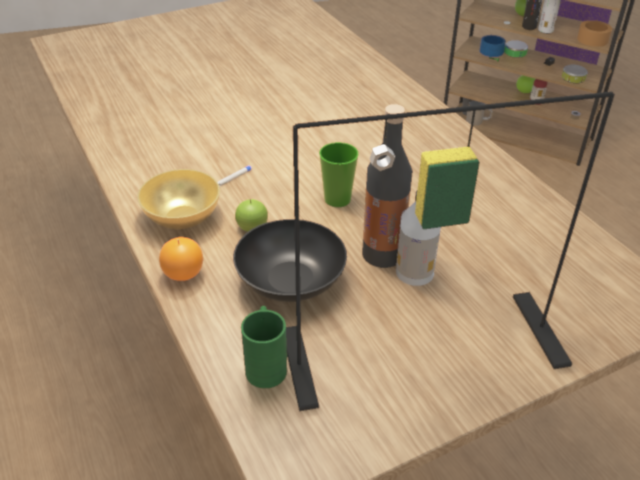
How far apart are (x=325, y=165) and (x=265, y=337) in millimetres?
396

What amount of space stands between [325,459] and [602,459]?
107.5 centimetres

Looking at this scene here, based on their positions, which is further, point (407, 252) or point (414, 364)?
point (407, 252)

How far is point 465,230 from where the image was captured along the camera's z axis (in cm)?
137.5

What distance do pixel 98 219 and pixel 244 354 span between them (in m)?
1.580

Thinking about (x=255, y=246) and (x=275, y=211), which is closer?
(x=255, y=246)

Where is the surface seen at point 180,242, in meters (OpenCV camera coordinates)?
(-0.238, 0.004, 1.236)

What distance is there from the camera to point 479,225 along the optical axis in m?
1.387

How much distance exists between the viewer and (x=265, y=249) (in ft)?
4.268

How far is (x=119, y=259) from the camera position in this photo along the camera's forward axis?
233.1 centimetres

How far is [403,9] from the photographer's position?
12.615ft

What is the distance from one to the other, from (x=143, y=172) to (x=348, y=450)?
0.779 m

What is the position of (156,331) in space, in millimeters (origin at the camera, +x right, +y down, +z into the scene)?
(-473, 265, 2097)

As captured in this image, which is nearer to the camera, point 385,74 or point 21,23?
point 385,74

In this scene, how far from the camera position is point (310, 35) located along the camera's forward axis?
2.014 metres

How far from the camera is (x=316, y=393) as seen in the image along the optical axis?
107.0 centimetres

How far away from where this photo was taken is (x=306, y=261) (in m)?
1.298
